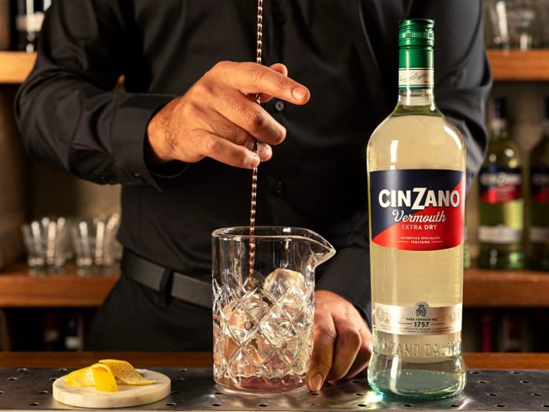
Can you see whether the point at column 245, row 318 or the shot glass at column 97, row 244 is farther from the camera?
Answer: Farther: the shot glass at column 97, row 244
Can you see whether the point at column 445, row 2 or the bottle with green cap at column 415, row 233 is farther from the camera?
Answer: Farther: the point at column 445, row 2
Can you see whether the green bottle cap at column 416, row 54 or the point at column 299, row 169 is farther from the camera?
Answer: Farther: the point at column 299, row 169
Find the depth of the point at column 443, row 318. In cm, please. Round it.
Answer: Somewhere near 124 cm.
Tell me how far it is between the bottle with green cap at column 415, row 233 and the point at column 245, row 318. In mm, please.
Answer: That's roughly 173 mm.
